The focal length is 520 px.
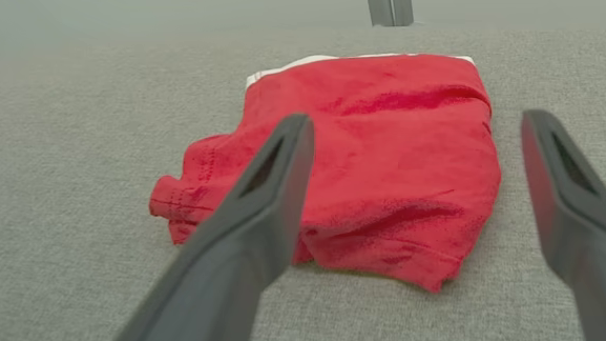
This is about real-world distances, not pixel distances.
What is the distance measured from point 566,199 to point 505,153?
230mm

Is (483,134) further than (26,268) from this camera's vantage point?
No

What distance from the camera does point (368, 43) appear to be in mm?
475

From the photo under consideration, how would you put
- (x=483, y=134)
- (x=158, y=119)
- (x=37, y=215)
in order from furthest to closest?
(x=158, y=119), (x=37, y=215), (x=483, y=134)

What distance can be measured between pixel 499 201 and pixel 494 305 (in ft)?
0.20

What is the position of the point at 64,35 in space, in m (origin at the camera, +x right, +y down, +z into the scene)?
(-0.478, -0.276, 1.114)

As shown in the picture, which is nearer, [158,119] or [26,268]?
[26,268]

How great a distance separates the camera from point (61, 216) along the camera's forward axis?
361 mm

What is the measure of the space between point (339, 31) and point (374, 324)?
1.159 ft

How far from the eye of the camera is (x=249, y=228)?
86 mm

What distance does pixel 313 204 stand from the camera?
0.837 feet

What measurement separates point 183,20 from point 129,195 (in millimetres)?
706

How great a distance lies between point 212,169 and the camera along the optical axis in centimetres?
30.2

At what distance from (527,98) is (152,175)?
0.847 ft

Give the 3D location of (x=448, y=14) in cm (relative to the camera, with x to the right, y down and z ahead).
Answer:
(23.6, -25.2, 80.3)

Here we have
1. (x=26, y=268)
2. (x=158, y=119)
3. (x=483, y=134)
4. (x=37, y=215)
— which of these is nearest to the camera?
(x=483, y=134)

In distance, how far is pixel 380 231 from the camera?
0.814ft

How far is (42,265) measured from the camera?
1.085 feet

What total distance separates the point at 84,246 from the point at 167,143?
0.09 m

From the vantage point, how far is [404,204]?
0.24 m

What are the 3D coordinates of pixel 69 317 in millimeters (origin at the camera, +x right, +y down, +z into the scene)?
(-114, 71, 296)

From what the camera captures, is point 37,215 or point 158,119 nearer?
point 37,215

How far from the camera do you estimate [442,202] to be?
0.776ft
